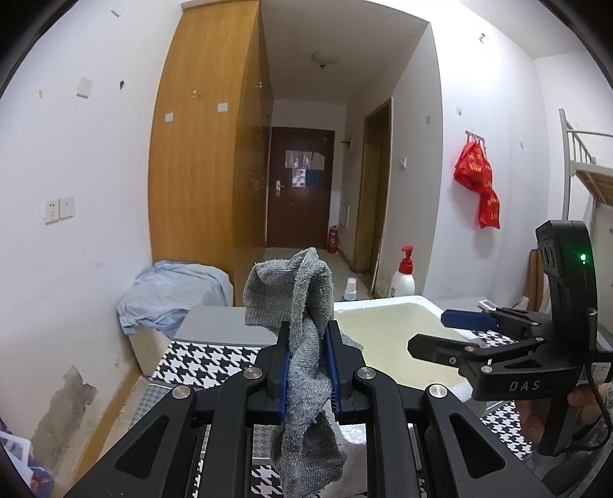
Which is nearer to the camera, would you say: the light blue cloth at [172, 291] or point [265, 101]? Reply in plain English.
I'd say the light blue cloth at [172, 291].
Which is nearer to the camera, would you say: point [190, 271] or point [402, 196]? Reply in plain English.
I'd say point [190, 271].
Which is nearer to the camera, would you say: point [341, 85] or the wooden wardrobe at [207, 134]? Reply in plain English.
I'd say the wooden wardrobe at [207, 134].
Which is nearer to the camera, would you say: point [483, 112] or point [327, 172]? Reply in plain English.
I'd say point [483, 112].
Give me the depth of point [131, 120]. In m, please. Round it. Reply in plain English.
I'd estimate 0.8 m.
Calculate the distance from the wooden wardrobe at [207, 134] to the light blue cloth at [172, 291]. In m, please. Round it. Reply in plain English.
I get 0.9 m.
